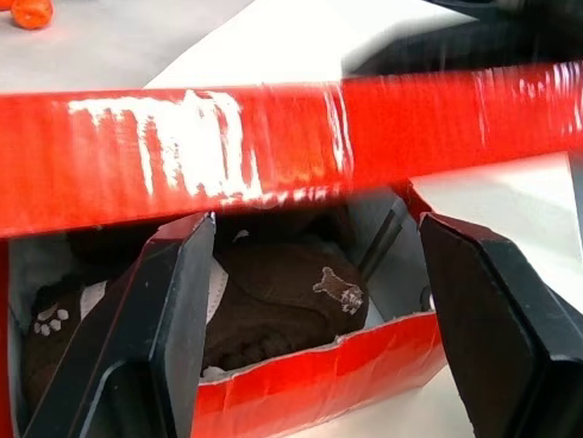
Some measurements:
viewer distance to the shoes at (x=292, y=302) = 20.0 cm
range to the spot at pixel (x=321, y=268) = 21.4 cm
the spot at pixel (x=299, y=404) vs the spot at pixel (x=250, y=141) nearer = The spot at pixel (x=250, y=141)
